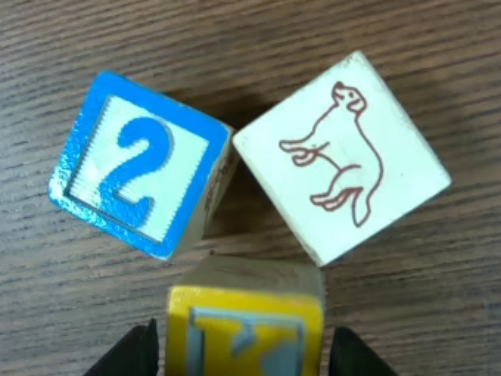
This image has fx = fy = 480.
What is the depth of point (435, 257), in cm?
11.4
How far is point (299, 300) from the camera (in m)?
0.09
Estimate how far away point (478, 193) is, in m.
0.11
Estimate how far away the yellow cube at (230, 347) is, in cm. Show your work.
Physical size ≈ 2.8 cm
Endpoints: (167, 344), (319, 352)
Size in the image = √((319 − 167)² + (352 − 344)²) = 152 px
Depth = focal length × physical size ÷ size in the image = 480 × 2.8 ÷ 152 = 8.8 cm
